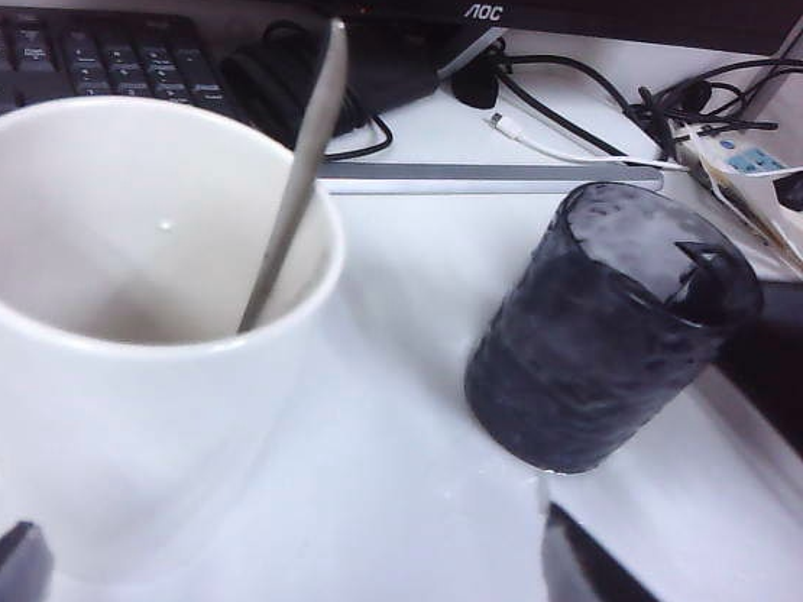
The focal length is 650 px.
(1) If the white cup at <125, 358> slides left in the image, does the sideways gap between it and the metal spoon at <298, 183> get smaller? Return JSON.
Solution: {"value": "no"}
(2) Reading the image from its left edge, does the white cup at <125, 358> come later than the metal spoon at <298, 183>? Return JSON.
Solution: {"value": "no"}
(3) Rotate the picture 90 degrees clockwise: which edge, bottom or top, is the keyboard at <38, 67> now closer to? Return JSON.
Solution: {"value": "top"}
